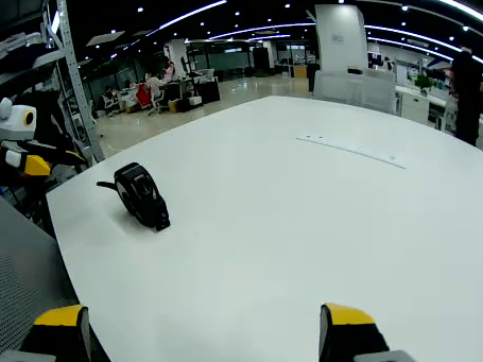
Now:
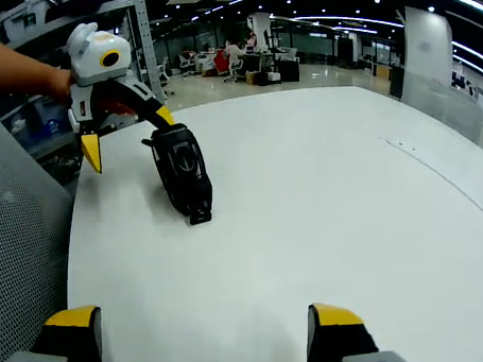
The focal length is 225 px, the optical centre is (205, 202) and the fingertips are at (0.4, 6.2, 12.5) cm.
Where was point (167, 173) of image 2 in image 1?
[131, 199]
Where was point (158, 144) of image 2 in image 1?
[122, 180]
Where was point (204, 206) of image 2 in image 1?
[162, 216]
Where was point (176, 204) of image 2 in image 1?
[142, 220]
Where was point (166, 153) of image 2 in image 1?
[129, 184]
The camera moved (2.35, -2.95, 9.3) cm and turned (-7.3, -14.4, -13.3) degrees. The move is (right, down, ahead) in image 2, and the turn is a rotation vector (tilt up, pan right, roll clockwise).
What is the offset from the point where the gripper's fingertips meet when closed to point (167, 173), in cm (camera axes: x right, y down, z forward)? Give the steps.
Same point in image 1: (131, 199)
Lens distortion: too large to triangulate
Estimated depth: about 23.7 cm
Right of the camera = (x - centre x) * depth / focal length = (167 - 205) * 23.7 / 225 = -4.0 cm
Down from the camera = (y - centre y) * depth / focal length = (173 - 202) * 23.7 / 225 = -3.1 cm
From the fingertips = (right, down, depth) - fingertips = (-4.0, -3.1, 23.7) - (0.4, 6.2, 12.5) = (-4.4, -9.3, 11.2) cm
If I closed now, would that point be between the fingertips? no
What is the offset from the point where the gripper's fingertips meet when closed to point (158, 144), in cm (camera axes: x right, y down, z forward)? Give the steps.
Same point in image 1: (122, 180)
Lens distortion: too large to triangulate
Estimated depth: about 23.2 cm
Right of the camera: about -5.0 cm
Down from the camera: about -6.1 cm
From the fingertips = (right, down, depth) - fingertips = (-5.0, -6.1, 23.2) - (0.4, 6.2, 12.5) = (-5.4, -12.3, 10.7) cm
If I closed now, would that point be between the fingertips? no
